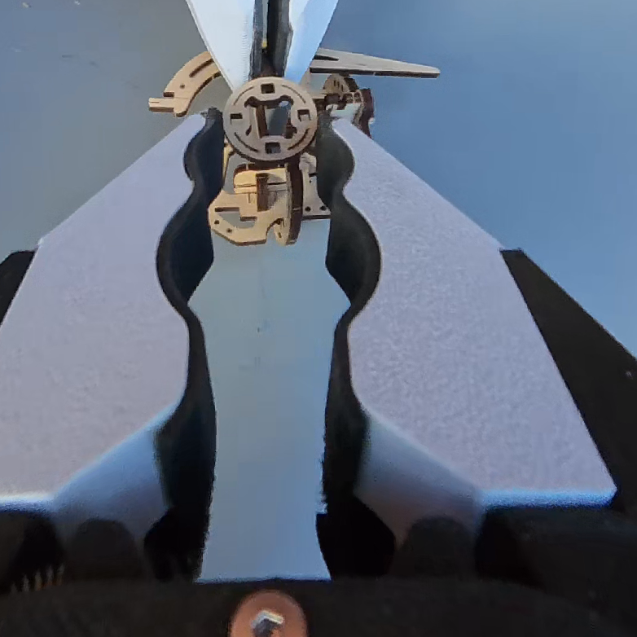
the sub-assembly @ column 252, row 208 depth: 16.4 cm.
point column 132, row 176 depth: 10.7 cm.
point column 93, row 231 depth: 9.6 cm.
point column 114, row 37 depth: 19.6 cm.
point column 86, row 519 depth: 6.9 cm.
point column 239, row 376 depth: 19.5 cm.
